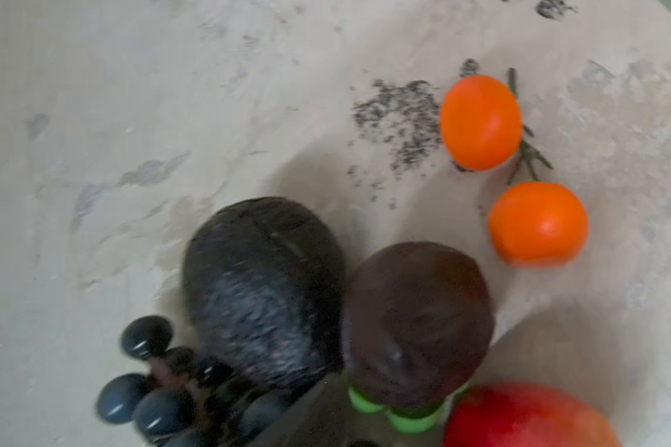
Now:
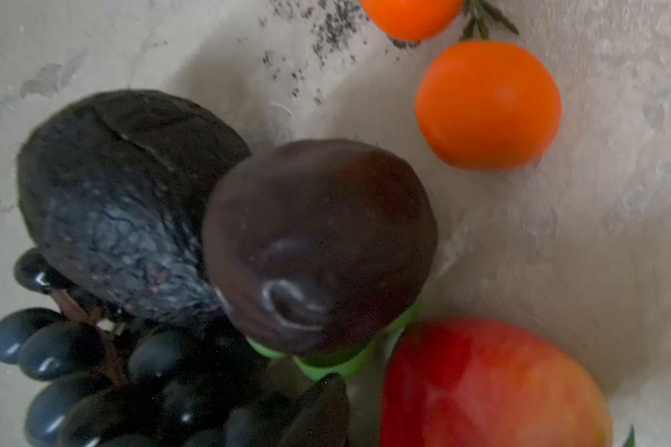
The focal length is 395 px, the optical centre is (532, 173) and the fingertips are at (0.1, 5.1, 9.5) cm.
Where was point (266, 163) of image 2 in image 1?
[390, 260]
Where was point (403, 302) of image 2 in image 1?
[473, 368]
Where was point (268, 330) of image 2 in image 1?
[391, 385]
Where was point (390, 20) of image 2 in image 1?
[469, 158]
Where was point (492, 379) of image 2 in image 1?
[546, 424]
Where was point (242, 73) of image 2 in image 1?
[329, 181]
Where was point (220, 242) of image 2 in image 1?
[364, 318]
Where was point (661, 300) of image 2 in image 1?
[656, 372]
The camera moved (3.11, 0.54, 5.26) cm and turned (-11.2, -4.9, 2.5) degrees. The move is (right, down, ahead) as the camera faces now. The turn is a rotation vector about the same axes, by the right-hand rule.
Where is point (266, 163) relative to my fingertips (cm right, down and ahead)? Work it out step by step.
In image 1: (390, 260)
Lens distortion: small
With the camera's turn undone = (390, 260) rotated by (11.2, 4.9, -2.5) degrees = (432, 185)
Parallax in x = 432 - 266 = 166 px
Pixels from centre = 432 - 532 = -100 px
Depth = (focal length * move right - pixels from centre * move ahead) / parallax = (395 * 3.11 - (-100) * 5.26) / 166 = (1228.45 - (-526)) / 166 = 1754.45 / 166 = 10.6 cm
Right of the camera = (x - centre x) * depth / focal length = (266 - 532) * 10.6 / 395 = -7.1 cm
Down from the camera = (y - centre y) * depth / focal length = (163 - 173) * 10.6 / 395 = -0.3 cm
Offset = (right, down, depth) - fingertips = (-7.1, -0.3, 10.6) - (0.1, 5.1, 9.5) = (-7.2, -5.4, 1.1) cm
Would closing now pinch that exact spot? no
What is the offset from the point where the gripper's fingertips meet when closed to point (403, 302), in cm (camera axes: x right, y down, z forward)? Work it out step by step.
In image 1: (473, 368)
Lens distortion: small
With the camera's turn undone = (473, 368) rotated by (11.2, 4.9, -2.5) degrees = (516, 280)
Parallax in x = 516 - 403 = 113 px
Pixels from centre = 516 - 532 = -16 px
Depth = (focal length * move right - pixels from centre * move ahead) / parallax = (395 * 3.11 - (-16) * 5.26) / 113 = (1228.45 - (-84.16)) / 113 = 1312.61 / 113 = 11.6 cm
Right of the camera ~ -3.8 cm
Down from the camera ~ 3.5 cm
Offset = (right, down, depth) - fingertips = (-3.8, 3.5, 11.6) - (0.1, 5.1, 9.5) = (-3.9, -1.6, 2.1) cm
Would closing now pinch that exact spot? no
